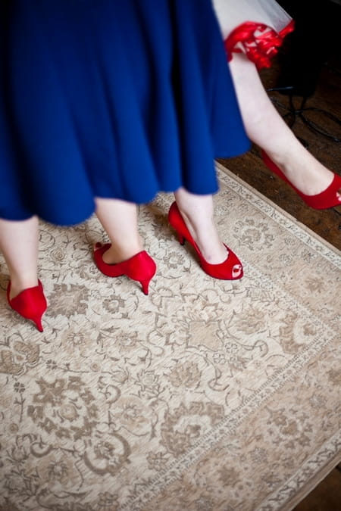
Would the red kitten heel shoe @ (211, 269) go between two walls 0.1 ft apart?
No.
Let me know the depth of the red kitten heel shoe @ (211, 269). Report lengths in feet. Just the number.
5.3
